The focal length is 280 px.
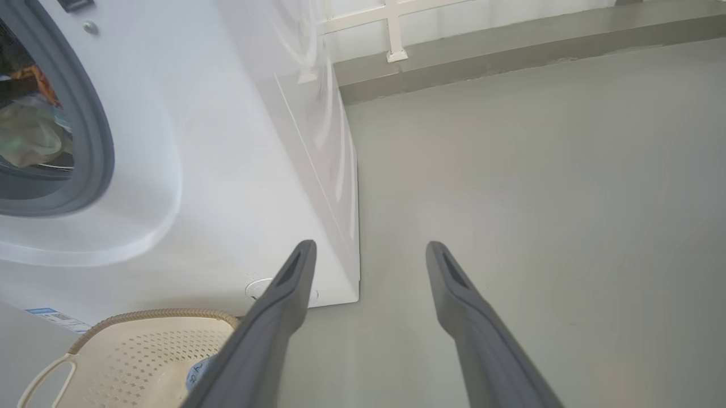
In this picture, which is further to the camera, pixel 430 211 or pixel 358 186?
pixel 358 186

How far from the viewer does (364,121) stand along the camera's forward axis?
2.675 feet

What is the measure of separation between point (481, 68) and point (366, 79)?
13.64 inches

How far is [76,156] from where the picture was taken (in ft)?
0.820

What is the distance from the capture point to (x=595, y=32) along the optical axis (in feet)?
2.489

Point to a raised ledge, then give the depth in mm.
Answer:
(510,45), 808 mm

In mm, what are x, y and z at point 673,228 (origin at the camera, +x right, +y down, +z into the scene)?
(489, 39, 414)

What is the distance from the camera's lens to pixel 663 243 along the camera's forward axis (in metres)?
0.403

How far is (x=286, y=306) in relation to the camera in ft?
0.247

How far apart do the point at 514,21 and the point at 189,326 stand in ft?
3.922

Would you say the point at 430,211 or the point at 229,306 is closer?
the point at 229,306

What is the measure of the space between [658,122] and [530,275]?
0.497 meters

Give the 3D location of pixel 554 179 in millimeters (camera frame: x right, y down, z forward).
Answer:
(371, -47, 531)

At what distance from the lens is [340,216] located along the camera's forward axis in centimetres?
40.4

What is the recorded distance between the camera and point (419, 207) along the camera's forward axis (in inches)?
22.17

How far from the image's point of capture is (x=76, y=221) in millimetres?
319

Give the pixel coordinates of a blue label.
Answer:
(51,317)

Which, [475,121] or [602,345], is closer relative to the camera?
[602,345]

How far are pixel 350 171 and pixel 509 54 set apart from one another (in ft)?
2.056
